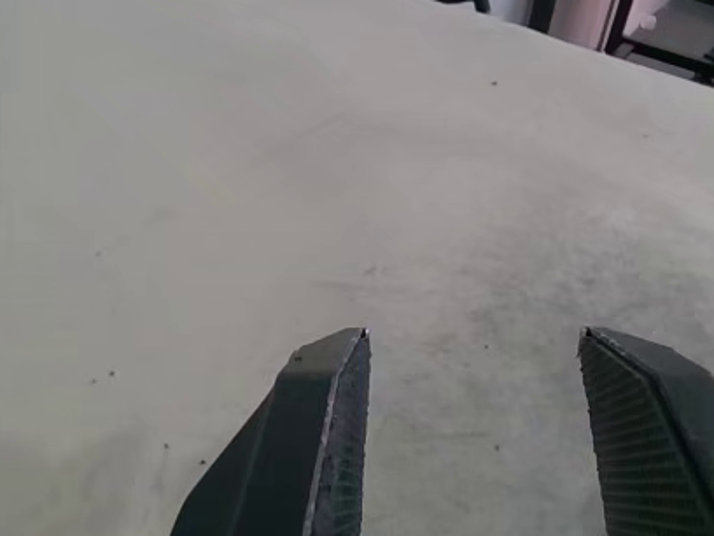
Operator: What's the camera's distance to the spot at pixel (x=182, y=445) (mm)?
Robot: The depth is 225 millimeters.
Operator: From where this photo was taken, how far away is the spot at pixel (x=359, y=105) (mm)?
Robot: The spot at pixel (x=359, y=105) sits about 450 millimeters away.
Operator: What's the distance from my viewpoint to the spot at pixel (x=480, y=402) (mm)?
Robot: The depth is 252 millimeters.
Operator: Tell me how far into the scene the spot at pixel (x=123, y=435) sits, measured from the camera. I need it in mm.
Robot: 227 millimeters or so.
Operator: what's the real distance the spot at pixel (x=123, y=435) to the spot at pixel (x=359, y=105)
I need it in mm.
Robot: Around 284 millimeters, point to point.
Operator: At what distance from the camera does the spot at pixel (x=301, y=373) appear (mm)?
Robot: 84 millimeters from the camera.
Operator: please estimate depth for the spot at pixel (x=165, y=253)
I need it in mm.
Robot: It's roughly 305 millimeters from the lens.
Operator: What's the depth of the spot at pixel (x=354, y=275) in this frame (mm)?
Robot: Around 307 millimeters.
